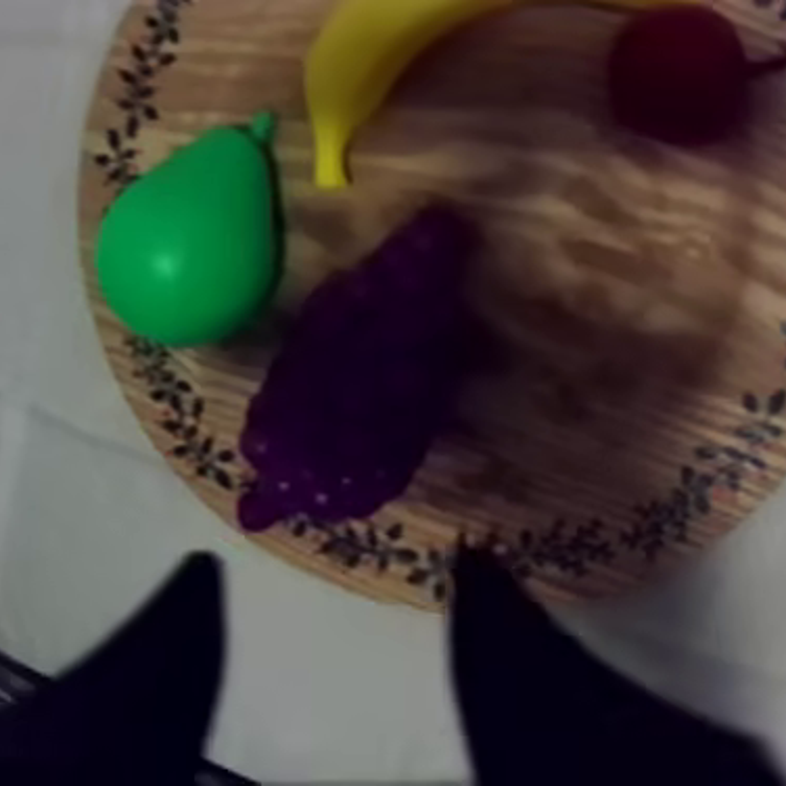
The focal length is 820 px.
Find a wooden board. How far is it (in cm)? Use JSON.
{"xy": [678, 276], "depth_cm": 26.3}
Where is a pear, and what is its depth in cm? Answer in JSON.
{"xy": [191, 239], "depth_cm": 26.1}
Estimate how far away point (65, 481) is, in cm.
36.1
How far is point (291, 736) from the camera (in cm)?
34.9
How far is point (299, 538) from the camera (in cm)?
31.6
